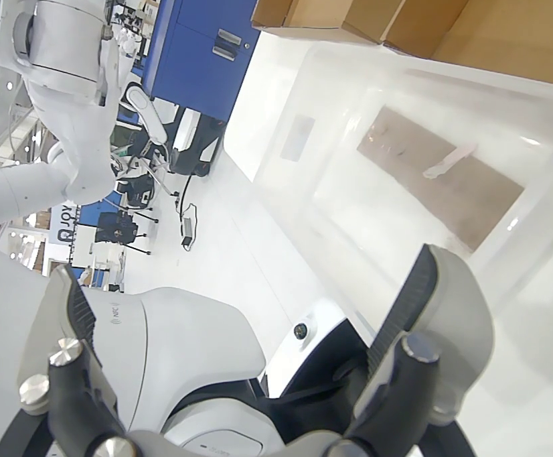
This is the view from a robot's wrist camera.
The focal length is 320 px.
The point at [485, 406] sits 26.6cm from the camera.
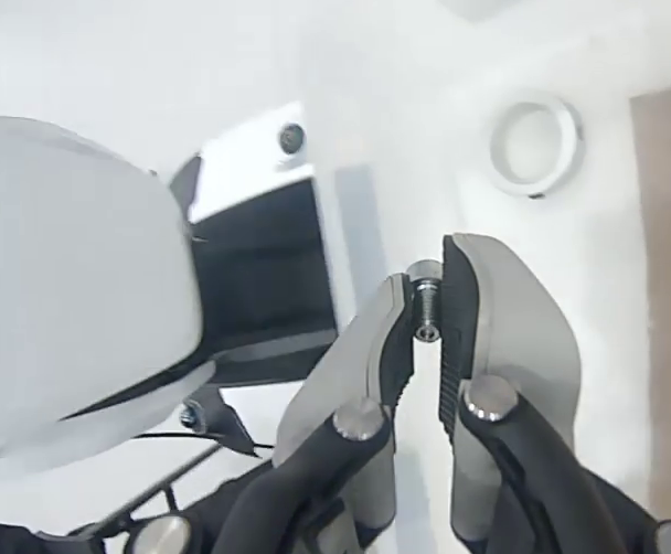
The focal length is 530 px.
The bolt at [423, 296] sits 11.9cm from the camera.
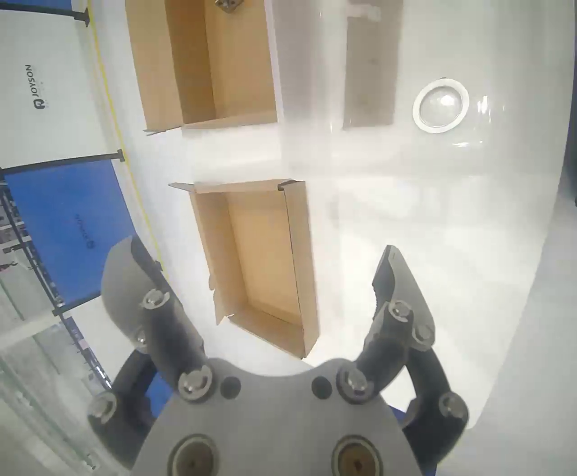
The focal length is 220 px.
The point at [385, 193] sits 27.2cm from the camera.
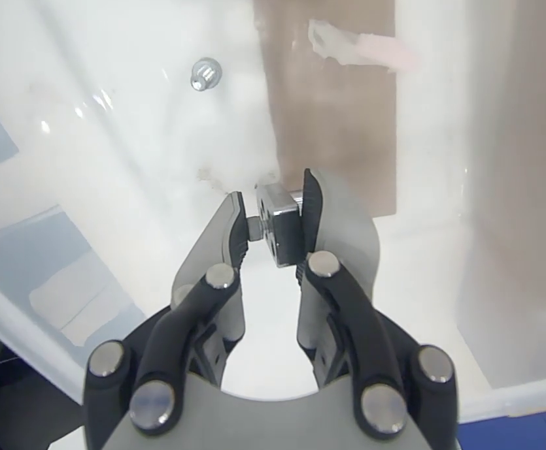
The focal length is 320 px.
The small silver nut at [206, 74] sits 13.4cm from the camera.
